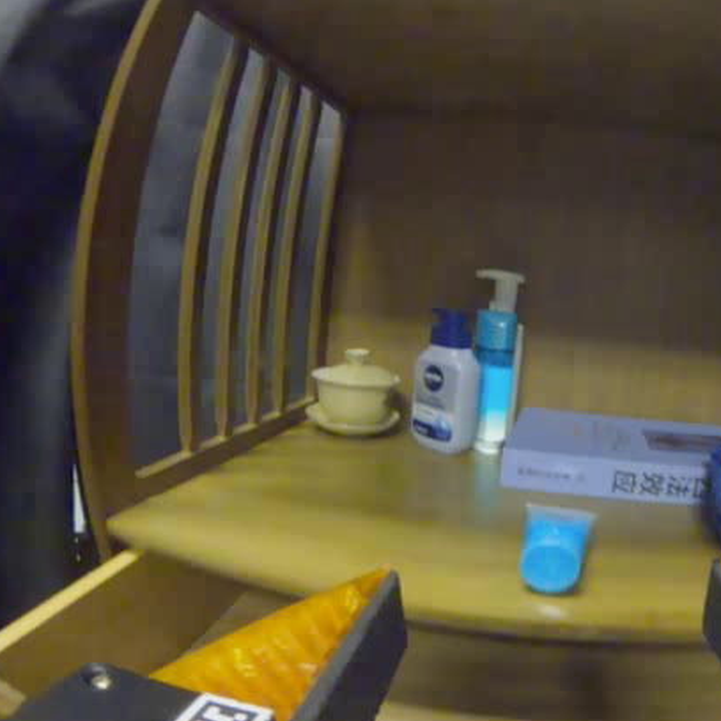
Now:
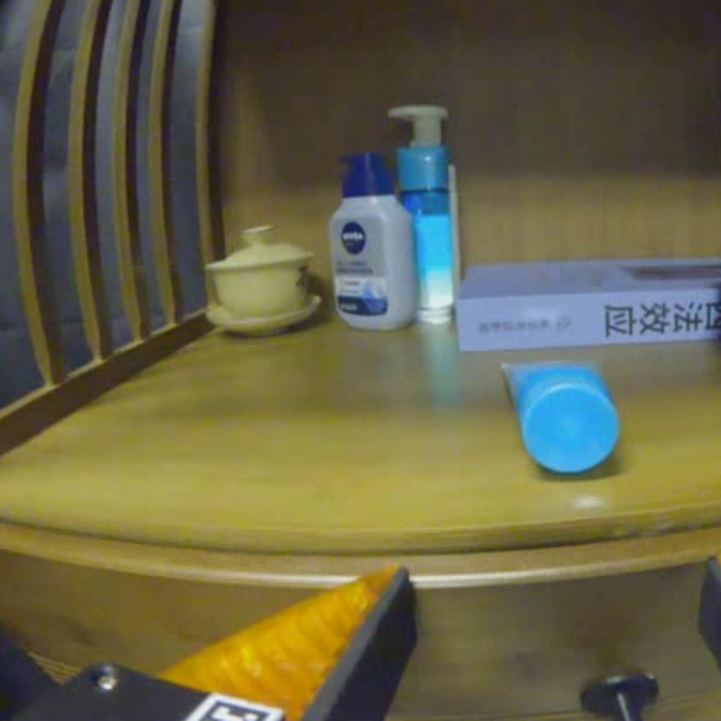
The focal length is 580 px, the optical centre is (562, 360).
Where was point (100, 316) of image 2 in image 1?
[228, 400]
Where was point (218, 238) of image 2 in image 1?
[323, 345]
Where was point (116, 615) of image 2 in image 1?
[219, 626]
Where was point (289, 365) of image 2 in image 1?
[367, 468]
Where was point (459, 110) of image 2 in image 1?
[535, 274]
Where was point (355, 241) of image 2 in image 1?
[434, 381]
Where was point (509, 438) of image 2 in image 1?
[512, 559]
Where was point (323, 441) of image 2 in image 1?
[387, 541]
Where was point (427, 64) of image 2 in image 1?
[515, 223]
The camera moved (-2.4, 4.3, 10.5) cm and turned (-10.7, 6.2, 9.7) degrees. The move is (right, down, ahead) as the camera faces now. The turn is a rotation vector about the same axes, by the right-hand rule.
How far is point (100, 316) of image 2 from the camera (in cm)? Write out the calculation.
In image 1: (228, 400)
Lens distortion: too large to triangulate
Depth ≈ 24.8 cm
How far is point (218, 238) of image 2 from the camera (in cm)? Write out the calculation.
In image 1: (323, 345)
Lens distortion: too large to triangulate
Depth ≈ 41.8 cm
